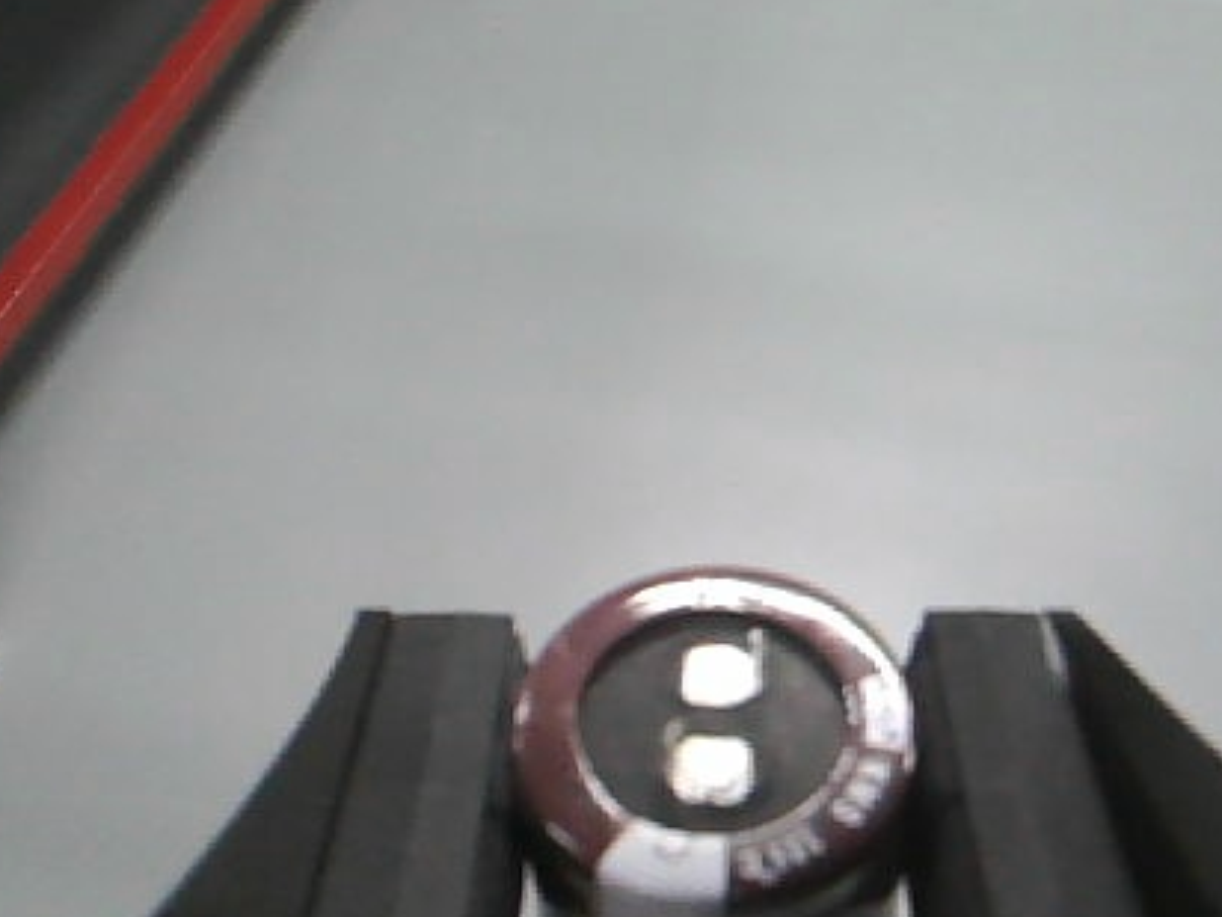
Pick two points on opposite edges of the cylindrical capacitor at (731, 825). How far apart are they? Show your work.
True size ≈ 2.8 cm
Opposite edges: (532, 825), (897, 825)
Apparent size = 897 − 532 = 365 px
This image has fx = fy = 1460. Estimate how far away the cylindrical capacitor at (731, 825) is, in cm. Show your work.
Depth = focal length × true size / apparent size = 1460 × 2.8 / 365 = 11.2 cm
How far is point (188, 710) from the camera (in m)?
1.29
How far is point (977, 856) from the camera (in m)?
0.11
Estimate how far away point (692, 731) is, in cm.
11.8
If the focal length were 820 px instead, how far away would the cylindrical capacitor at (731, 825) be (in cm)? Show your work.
Depth = focal length × true size / apparent size = 820 × 2.8 / 365 = 6.3 cm
